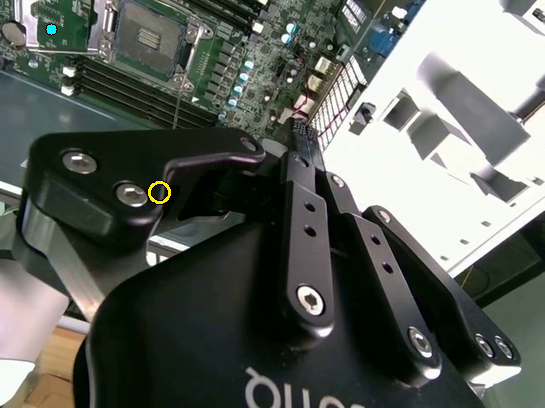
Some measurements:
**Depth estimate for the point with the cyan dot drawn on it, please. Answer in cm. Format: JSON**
{"value_cm": 30.7}

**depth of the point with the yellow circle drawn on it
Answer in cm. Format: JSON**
{"value_cm": 7.9}

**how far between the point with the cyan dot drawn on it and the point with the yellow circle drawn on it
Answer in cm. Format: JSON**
{"value_cm": 32.8}

